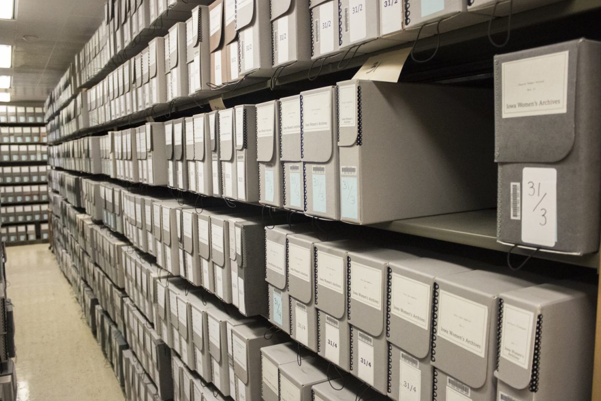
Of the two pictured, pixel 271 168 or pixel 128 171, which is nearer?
pixel 271 168

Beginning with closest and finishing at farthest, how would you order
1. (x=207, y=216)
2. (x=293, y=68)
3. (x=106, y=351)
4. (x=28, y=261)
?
1. (x=293, y=68)
2. (x=207, y=216)
3. (x=106, y=351)
4. (x=28, y=261)

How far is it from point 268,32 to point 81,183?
3.88 meters

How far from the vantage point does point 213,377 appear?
1881 mm

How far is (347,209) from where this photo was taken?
1061mm

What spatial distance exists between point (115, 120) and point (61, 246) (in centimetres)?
386

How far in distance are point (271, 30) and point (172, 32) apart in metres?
0.88

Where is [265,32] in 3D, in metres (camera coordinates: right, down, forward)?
(-0.10, -0.46, 1.33)

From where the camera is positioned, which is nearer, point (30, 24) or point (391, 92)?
point (391, 92)

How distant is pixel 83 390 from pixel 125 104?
6.36 feet

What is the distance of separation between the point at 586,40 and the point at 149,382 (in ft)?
8.84

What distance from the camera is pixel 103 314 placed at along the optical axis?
3.86 m

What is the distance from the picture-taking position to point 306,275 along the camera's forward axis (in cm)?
125

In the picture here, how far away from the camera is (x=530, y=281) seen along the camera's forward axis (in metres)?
0.83

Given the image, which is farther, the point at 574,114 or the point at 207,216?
the point at 207,216

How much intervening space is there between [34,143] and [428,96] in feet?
30.8

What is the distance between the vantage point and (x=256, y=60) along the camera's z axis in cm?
135

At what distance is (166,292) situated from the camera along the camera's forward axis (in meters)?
2.32

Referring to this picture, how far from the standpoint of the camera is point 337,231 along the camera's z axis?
1379 millimetres

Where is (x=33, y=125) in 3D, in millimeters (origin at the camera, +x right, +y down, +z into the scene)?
(-4982, -1392, 8987)

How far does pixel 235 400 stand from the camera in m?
1.72

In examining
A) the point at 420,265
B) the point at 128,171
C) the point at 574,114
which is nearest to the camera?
the point at 574,114

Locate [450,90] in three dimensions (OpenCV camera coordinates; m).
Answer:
(0.34, -0.25, 1.10)
